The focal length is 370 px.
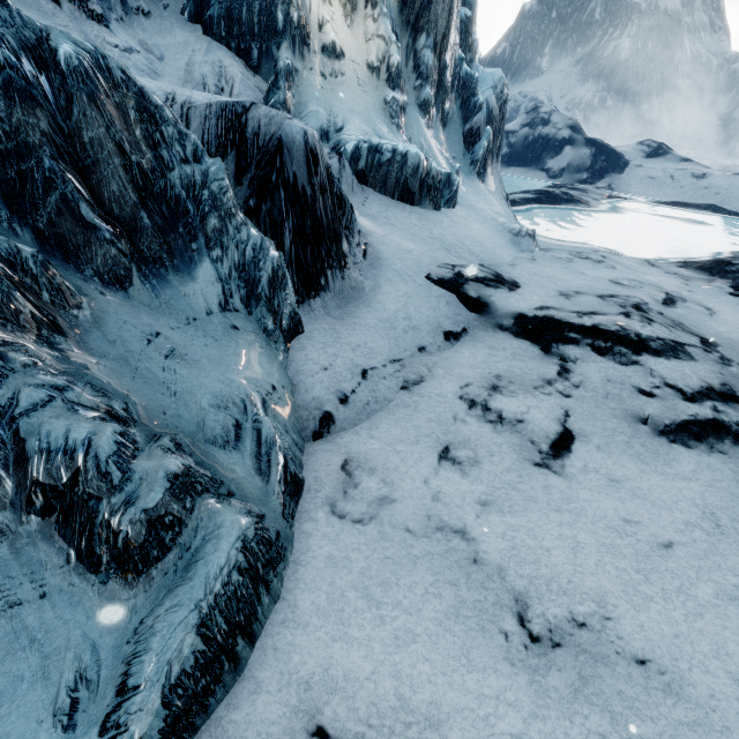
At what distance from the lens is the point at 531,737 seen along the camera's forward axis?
8.64 feet

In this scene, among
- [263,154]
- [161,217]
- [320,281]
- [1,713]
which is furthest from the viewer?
[320,281]

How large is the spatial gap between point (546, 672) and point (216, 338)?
4.43 meters

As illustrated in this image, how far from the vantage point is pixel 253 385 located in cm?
419

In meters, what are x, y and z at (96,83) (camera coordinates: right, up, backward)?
(-2.75, 2.88, -3.72)

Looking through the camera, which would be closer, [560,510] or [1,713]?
[1,713]

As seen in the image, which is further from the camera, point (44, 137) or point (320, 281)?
point (320, 281)

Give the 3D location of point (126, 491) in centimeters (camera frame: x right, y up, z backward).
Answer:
(-171, -86, -260)

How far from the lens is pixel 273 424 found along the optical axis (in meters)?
3.95

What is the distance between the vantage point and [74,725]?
2256mm

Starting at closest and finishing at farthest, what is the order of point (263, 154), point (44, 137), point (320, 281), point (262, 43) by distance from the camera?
1. point (44, 137)
2. point (263, 154)
3. point (320, 281)
4. point (262, 43)

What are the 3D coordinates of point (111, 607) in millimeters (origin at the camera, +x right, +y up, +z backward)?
(-1775, -1640, -2541)

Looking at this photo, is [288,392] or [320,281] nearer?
[288,392]

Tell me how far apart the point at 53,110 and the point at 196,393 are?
2977 mm

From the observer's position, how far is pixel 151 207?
13.8ft

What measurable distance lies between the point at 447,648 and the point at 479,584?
631 mm

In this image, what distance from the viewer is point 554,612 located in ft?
10.8

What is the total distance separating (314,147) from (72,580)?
20.6ft

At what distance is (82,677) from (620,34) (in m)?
100

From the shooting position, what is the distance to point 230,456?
11.5 ft

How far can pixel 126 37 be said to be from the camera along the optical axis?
897 cm

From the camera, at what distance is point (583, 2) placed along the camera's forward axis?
232 feet

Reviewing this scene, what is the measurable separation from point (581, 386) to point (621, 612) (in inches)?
135
